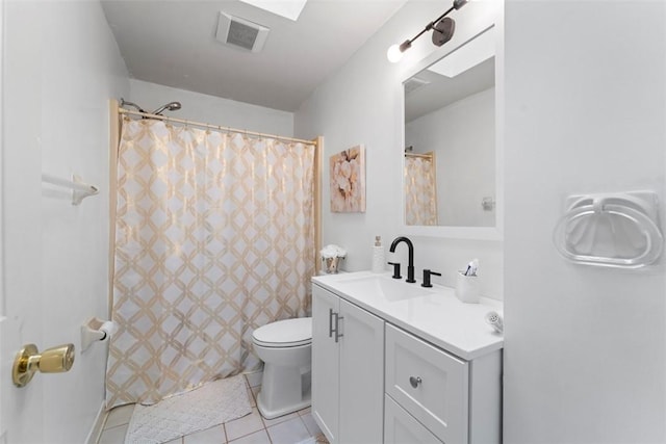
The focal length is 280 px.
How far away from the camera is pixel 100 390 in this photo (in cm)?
166

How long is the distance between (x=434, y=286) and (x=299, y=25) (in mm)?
1756

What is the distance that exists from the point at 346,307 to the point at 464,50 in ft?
4.15

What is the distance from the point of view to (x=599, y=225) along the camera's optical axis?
1.83ft

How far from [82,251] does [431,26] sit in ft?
6.46

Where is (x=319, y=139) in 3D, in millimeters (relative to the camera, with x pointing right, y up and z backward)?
(-114, 718, -2436)

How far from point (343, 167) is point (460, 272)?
3.84ft

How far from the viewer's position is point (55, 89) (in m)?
1.04

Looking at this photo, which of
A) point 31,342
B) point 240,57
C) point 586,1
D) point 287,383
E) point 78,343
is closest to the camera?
point 31,342

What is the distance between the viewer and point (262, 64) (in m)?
2.19

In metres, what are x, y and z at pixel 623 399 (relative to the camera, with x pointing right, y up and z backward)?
(0.55, -0.34, -0.53)

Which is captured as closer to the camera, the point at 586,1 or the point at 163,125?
the point at 586,1

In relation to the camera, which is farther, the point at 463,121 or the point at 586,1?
the point at 463,121

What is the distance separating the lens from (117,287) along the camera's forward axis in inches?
70.3

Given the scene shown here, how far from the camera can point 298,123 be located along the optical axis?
3.00 meters

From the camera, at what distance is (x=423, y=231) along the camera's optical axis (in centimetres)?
147

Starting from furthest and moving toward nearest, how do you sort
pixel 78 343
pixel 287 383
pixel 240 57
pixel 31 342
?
1. pixel 240 57
2. pixel 287 383
3. pixel 78 343
4. pixel 31 342

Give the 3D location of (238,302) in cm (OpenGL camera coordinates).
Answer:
(-72, -61, -214)

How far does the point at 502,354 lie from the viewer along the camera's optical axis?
0.75 m

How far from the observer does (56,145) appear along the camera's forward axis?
106 cm

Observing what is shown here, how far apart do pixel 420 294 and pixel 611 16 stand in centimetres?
108

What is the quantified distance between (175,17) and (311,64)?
3.06 feet
